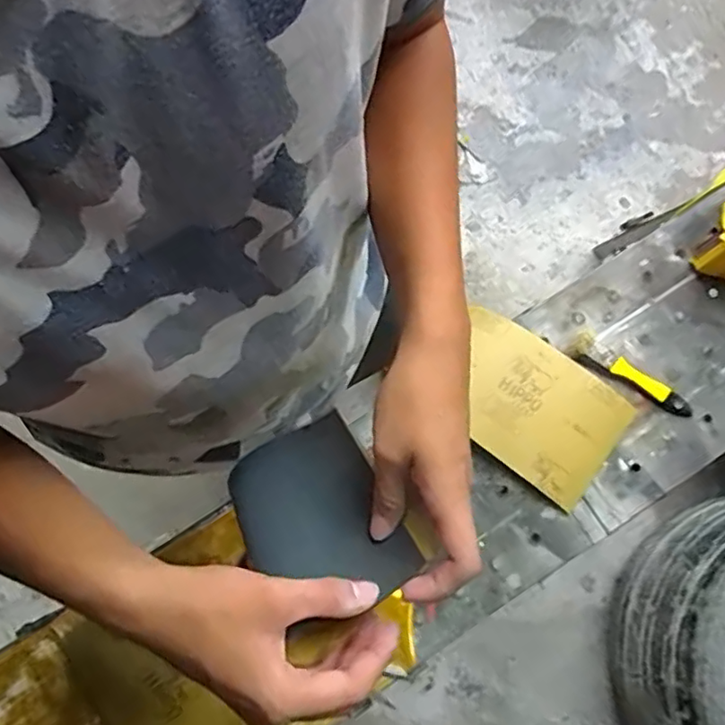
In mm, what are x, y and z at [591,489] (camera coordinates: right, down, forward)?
(249, 138, 656)

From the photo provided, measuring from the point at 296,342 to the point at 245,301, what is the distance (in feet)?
0.227

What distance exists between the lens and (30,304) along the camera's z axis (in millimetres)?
231

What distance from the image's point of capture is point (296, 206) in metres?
0.274

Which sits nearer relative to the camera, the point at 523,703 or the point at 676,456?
the point at 676,456

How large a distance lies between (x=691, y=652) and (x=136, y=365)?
1.068 metres

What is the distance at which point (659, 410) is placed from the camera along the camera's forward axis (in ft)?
2.190

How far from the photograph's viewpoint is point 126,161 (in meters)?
0.208

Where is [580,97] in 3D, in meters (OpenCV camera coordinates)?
(0.531, -0.647, 1.470)

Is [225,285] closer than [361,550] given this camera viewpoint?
Yes

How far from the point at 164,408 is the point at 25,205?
0.173 m

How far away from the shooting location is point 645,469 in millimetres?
655

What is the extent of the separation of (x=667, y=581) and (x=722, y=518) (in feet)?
0.518

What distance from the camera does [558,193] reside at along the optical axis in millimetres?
1430

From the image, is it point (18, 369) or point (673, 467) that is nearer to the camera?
point (18, 369)

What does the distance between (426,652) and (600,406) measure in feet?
1.053

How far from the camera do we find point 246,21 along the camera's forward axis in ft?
0.634

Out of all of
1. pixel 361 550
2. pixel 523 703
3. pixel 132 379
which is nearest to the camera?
pixel 132 379

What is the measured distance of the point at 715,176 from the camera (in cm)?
147.6

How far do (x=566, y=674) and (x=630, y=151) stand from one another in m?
1.204

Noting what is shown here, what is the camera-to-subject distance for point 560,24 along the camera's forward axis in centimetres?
153.1

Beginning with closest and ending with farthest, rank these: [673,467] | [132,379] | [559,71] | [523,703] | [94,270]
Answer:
[94,270] → [132,379] → [673,467] → [523,703] → [559,71]

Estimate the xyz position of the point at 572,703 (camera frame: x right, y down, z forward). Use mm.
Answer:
(428, 692, 1226)
